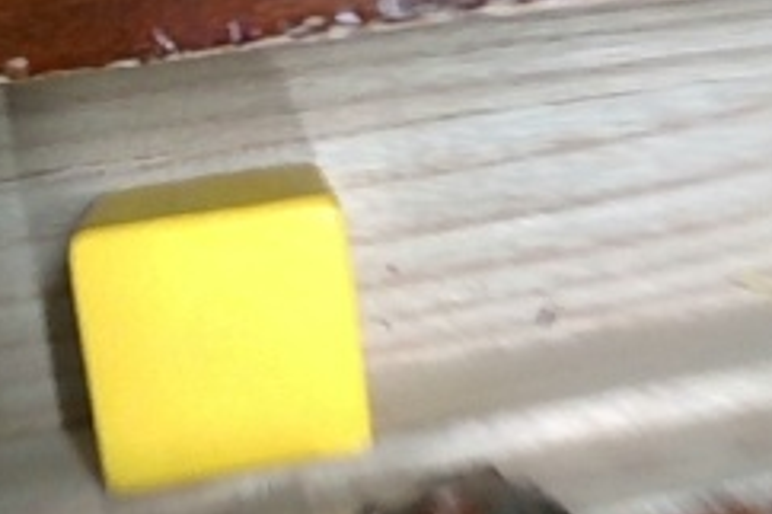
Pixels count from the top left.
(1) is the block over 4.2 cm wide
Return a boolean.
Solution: true
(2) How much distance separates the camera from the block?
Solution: 23.4 cm from the camera.
